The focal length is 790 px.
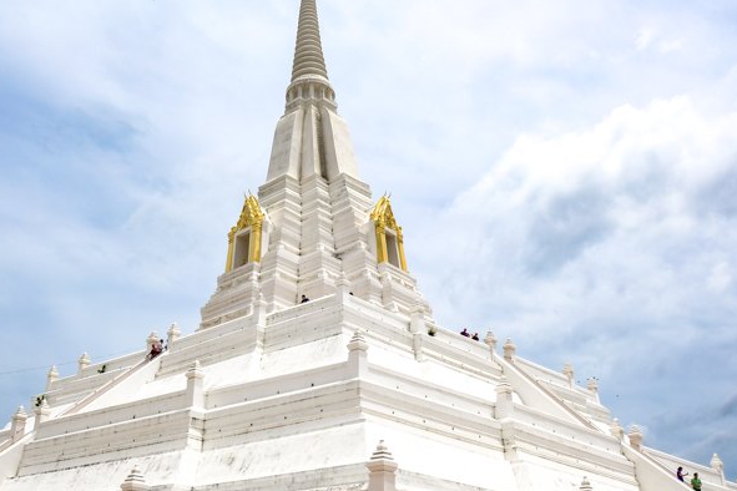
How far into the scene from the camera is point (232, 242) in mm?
41325

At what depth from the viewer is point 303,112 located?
48249 mm

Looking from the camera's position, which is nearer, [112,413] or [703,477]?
[112,413]

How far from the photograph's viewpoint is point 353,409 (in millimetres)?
21646

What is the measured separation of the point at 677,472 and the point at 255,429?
59.2 ft

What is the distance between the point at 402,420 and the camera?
22.6 metres

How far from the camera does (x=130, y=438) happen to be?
2486 cm

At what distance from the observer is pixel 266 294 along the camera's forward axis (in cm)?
3668

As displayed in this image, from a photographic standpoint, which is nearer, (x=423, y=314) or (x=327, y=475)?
(x=327, y=475)

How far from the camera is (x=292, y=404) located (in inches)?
896

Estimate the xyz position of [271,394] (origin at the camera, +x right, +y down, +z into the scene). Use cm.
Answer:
(-297, 454, 2380)

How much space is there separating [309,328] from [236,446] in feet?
21.5

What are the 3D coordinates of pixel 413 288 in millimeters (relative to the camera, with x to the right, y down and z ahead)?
(2262, 2215, 40411)

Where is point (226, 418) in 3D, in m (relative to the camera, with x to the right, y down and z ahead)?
(-4.35, 5.28, 23.79)

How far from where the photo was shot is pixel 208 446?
23569 mm

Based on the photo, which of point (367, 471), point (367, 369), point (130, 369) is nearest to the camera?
point (367, 471)

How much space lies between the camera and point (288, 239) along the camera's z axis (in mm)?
40739

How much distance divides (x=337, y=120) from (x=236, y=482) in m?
31.1

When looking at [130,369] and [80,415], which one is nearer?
[80,415]

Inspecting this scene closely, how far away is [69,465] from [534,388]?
1816 cm

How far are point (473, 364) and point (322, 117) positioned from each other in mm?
21130

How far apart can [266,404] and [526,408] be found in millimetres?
9341

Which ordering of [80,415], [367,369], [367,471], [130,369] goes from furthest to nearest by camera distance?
[130,369] → [80,415] → [367,369] → [367,471]
